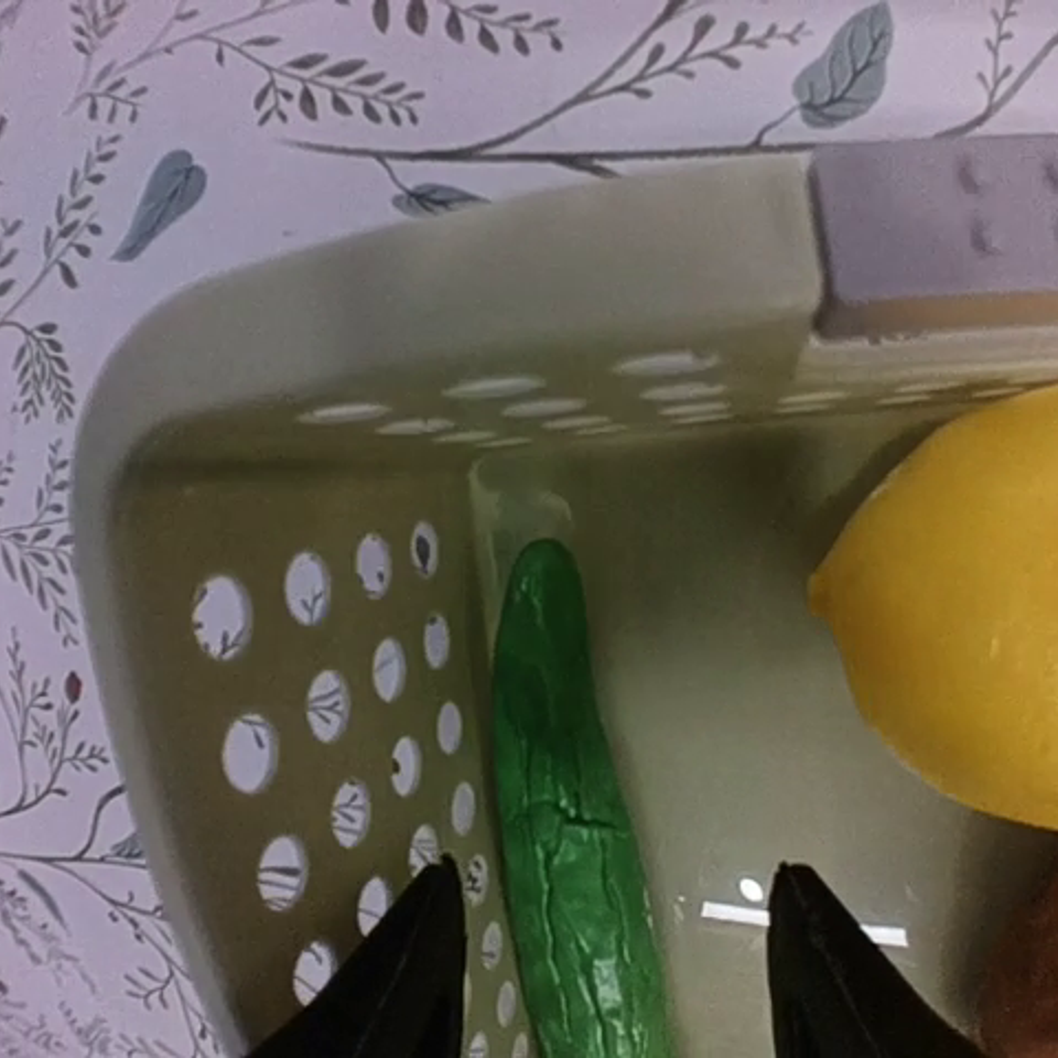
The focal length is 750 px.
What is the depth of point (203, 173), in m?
0.139
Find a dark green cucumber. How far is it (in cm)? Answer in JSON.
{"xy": [574, 880], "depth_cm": 12.1}
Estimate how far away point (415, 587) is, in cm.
11.2
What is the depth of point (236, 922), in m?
0.066
